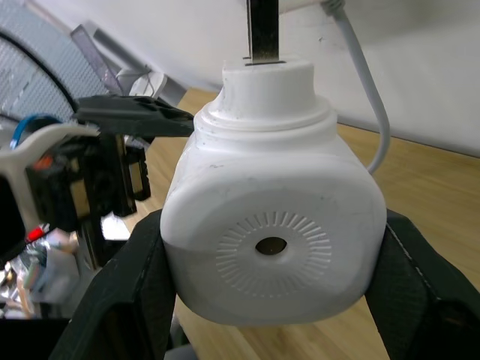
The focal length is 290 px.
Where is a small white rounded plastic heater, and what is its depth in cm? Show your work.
Location: (274, 217)
Opposite edges: (166, 200), (375, 183)
Span in the image = √((375 - 166)² + (200 - 183)²) = 210 px
Actual span ≈ 5.1 cm
Depth = focal length × actual span / span in the image = 290 × 5.1 / 210 = 7.0 cm
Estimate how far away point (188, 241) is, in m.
0.07
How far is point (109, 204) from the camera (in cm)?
17.0
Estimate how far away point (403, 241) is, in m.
0.07
